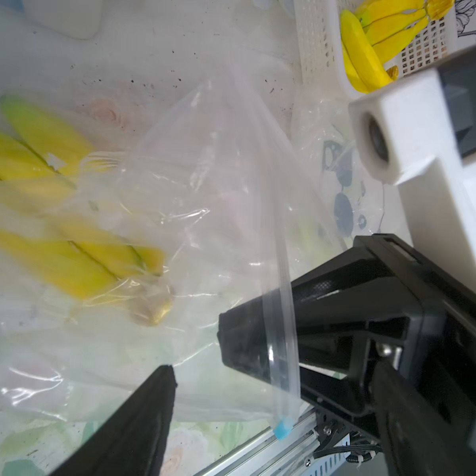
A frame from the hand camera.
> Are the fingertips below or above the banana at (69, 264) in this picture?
Below
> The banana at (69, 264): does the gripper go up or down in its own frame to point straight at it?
Down
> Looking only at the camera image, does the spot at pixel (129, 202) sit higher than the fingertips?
Yes
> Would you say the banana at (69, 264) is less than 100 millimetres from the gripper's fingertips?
No
